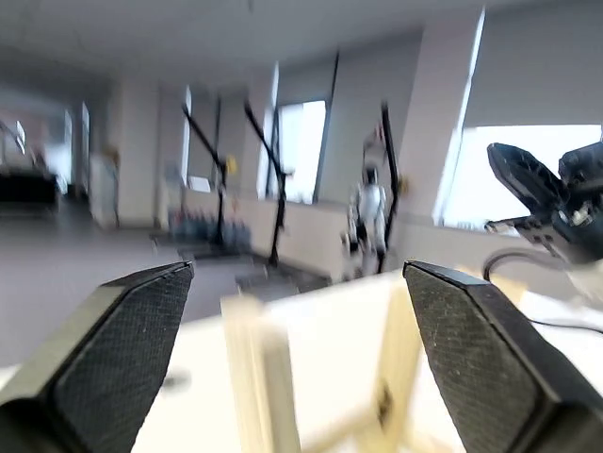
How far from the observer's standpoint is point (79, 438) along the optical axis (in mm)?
64

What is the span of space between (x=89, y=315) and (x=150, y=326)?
15 mm

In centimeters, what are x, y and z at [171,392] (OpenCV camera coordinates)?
(-18.0, 20.1, 39.9)

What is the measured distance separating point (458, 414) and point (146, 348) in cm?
8.2

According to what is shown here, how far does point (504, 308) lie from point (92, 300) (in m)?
0.096

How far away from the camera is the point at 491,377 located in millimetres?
60

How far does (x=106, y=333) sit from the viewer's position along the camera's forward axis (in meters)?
0.066

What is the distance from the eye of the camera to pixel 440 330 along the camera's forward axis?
7.4 centimetres

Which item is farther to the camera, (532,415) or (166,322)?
(166,322)

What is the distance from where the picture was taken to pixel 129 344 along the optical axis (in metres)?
0.072

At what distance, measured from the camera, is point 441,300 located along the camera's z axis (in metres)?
0.074

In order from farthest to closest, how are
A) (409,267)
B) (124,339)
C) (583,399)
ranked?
(409,267), (124,339), (583,399)

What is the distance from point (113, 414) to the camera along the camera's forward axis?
0.232 ft

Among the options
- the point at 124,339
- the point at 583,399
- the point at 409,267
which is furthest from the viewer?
the point at 409,267

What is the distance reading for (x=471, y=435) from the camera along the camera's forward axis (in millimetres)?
67

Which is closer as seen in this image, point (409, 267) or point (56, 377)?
point (56, 377)

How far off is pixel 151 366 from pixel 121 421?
0.045 ft

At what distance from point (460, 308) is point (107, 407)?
0.088 metres

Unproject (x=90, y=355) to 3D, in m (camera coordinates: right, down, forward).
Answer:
(-0.047, 0.024, 0.064)

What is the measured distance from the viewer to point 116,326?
2.67 inches

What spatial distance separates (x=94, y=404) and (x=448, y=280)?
0.090m

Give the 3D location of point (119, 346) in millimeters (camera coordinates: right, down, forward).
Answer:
(-44, 24, 69)

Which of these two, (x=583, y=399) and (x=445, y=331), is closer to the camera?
(x=583, y=399)
